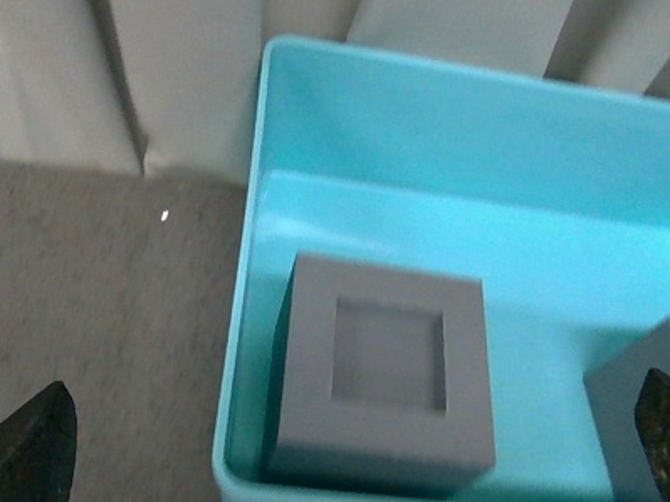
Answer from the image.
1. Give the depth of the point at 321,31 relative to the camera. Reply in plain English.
35.6cm or so.
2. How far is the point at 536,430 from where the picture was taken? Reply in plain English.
It's about 37.2cm away.
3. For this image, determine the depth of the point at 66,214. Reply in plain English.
39.0cm.
